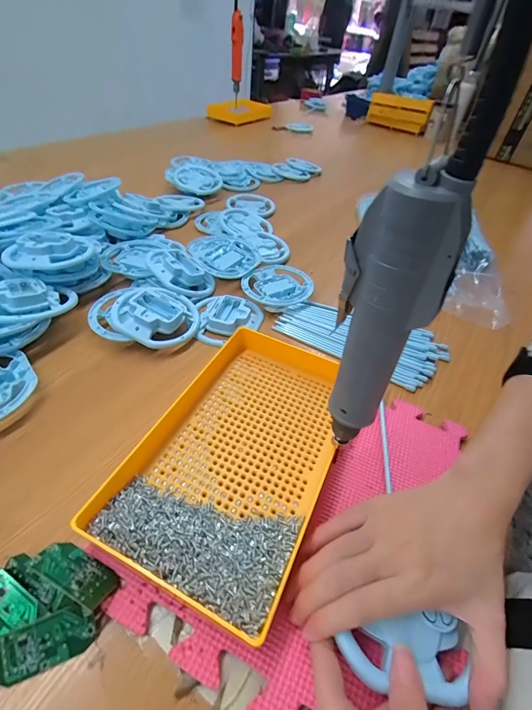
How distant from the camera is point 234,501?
0.276m

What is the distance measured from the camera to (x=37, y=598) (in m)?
0.230

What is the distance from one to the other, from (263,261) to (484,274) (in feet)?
1.249

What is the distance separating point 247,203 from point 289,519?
25.30 inches

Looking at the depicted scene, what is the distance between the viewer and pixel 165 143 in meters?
1.239

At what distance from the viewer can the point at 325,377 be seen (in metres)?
0.373

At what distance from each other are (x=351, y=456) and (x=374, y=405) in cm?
12.3

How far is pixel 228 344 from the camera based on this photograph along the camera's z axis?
0.384 meters

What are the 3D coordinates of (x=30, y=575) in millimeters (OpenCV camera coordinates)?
(-162, 152, 235)

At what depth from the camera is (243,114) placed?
125.2 cm

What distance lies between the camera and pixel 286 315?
1.572 feet

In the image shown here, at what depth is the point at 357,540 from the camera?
0.232m

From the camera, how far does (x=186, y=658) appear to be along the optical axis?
0.213 meters

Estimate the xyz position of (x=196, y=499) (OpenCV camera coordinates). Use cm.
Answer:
(-5.6, 11.7, 27.5)

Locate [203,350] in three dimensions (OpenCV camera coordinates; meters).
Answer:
(-0.077, -0.005, 0.420)

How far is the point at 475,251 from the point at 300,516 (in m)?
0.577

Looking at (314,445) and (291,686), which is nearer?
(291,686)

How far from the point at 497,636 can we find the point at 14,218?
68.2 cm

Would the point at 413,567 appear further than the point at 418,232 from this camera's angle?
Yes

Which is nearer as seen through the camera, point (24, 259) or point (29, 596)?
point (29, 596)

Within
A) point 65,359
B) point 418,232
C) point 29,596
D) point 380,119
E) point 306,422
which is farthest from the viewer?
point 380,119

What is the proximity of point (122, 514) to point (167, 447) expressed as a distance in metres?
0.068

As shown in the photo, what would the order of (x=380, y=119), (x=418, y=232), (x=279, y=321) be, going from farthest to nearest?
(x=380, y=119) → (x=279, y=321) → (x=418, y=232)
